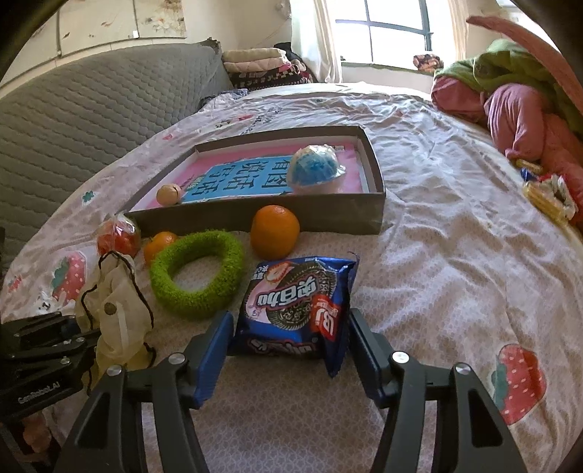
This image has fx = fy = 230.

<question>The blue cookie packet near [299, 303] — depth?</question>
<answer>10.4 centimeters</answer>
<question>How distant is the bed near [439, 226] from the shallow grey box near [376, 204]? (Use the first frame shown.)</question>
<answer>7.0 centimeters</answer>
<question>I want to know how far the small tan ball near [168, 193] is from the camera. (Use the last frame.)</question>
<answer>24.9 centimeters</answer>
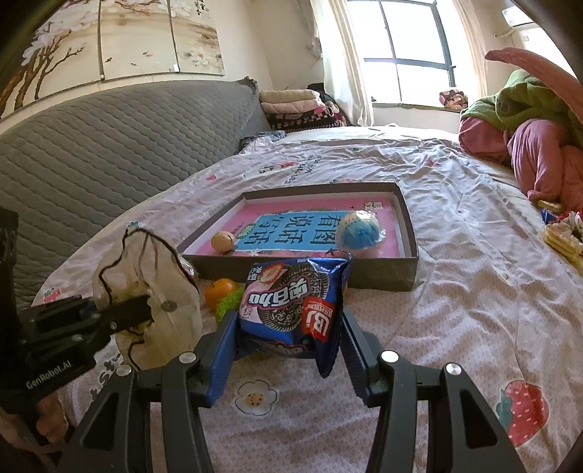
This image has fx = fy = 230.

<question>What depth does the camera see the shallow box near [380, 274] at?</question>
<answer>19.3 centimeters</answer>
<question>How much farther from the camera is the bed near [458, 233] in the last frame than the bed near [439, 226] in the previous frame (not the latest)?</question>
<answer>6.8 centimeters</answer>
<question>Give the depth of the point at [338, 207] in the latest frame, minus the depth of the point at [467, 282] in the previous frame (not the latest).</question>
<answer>24.7 centimeters</answer>
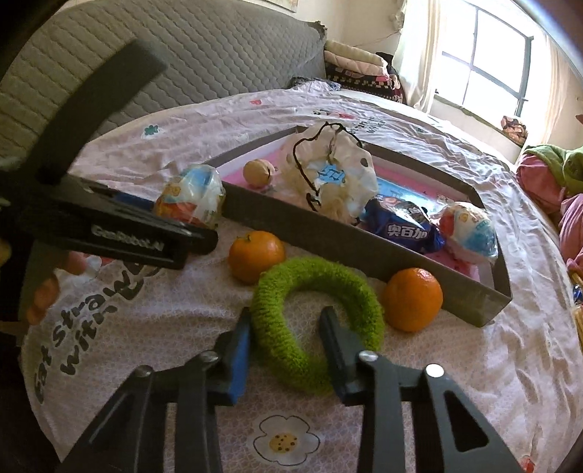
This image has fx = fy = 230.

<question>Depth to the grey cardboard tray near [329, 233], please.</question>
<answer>15.6 centimeters</answer>
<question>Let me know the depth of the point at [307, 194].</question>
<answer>17.9 centimeters</answer>
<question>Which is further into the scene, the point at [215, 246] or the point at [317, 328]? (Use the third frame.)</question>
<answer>the point at [215, 246]</answer>
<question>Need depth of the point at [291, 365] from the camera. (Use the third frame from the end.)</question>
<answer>10.5 centimeters</answer>
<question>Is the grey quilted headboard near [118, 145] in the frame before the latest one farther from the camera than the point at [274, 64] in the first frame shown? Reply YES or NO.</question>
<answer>NO</answer>
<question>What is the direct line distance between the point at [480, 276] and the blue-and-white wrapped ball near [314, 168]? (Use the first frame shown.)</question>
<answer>15.5 centimeters</answer>
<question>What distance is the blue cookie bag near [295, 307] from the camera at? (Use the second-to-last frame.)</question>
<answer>10.1 centimeters</answer>
